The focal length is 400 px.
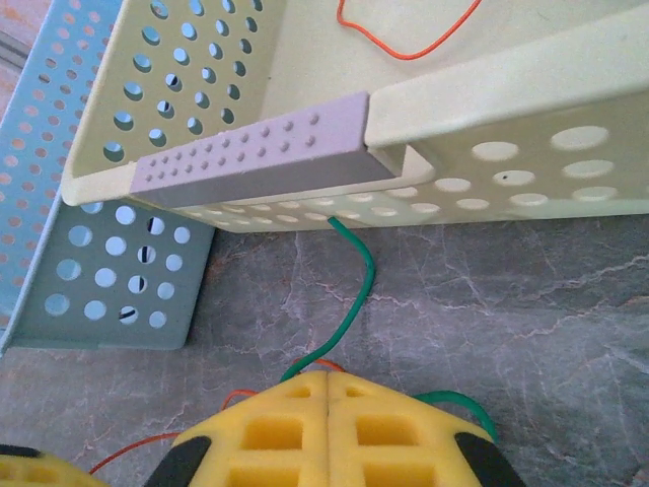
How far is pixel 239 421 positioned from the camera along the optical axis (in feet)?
0.225

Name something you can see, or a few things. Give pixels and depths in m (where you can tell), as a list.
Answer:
- green cable [369, 272]
- yellow-green basket [488, 111]: 0.052 m

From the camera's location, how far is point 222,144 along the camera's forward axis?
3.38 inches

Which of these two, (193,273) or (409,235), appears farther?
(193,273)

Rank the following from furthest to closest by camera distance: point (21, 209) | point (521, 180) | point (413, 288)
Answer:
point (21, 209), point (413, 288), point (521, 180)

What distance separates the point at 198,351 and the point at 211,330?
14 millimetres

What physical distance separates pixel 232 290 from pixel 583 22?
0.597ft

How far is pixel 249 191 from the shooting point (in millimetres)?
93

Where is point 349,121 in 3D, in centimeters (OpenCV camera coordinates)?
(0.3, -2.0, 6.6)

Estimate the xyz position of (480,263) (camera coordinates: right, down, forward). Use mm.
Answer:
(50, 8, 131)

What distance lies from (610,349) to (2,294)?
1.231 ft

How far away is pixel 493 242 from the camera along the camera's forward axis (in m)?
0.130

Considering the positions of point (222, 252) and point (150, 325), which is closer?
point (150, 325)

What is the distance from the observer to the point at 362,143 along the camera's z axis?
0.209 feet

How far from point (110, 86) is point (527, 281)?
0.177 m

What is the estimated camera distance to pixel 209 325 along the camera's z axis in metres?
0.209

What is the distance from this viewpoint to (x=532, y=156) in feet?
0.258

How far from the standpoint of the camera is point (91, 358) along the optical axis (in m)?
0.281
